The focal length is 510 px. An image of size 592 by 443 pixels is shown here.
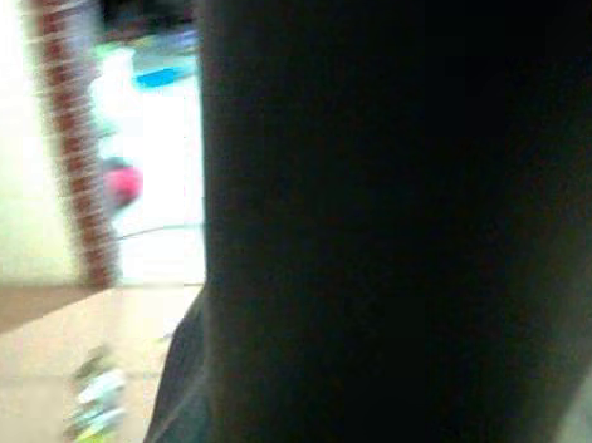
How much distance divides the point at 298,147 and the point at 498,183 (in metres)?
0.025

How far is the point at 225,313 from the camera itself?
3.06 inches

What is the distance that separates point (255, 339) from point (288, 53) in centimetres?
4.1

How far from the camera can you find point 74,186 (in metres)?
1.086

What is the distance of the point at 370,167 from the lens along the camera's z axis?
64mm

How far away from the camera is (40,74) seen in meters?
0.939

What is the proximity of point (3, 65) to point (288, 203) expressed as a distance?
1070 millimetres

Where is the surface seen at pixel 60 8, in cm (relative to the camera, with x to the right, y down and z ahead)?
(-42.6, -38.8, 87.7)

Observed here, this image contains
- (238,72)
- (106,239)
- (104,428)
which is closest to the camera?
(238,72)

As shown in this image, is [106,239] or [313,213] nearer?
[313,213]

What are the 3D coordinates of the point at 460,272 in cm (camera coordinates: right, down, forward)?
(2.0, 0.6, 6.6)

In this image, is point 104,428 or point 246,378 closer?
point 246,378

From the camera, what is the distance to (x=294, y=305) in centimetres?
7.1

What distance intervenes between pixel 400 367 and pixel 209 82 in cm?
4.6

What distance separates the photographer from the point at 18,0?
864 mm

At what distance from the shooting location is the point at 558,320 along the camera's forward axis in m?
0.072

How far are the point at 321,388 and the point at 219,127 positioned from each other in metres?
0.039

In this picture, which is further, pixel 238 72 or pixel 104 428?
pixel 104 428

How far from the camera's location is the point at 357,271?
6.7cm

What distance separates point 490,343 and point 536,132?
28mm

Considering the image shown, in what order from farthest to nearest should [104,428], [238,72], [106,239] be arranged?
[106,239]
[104,428]
[238,72]

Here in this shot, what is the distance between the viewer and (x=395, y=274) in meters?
0.066

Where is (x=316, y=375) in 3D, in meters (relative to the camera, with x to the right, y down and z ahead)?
(0.003, 0.021, 0.074)
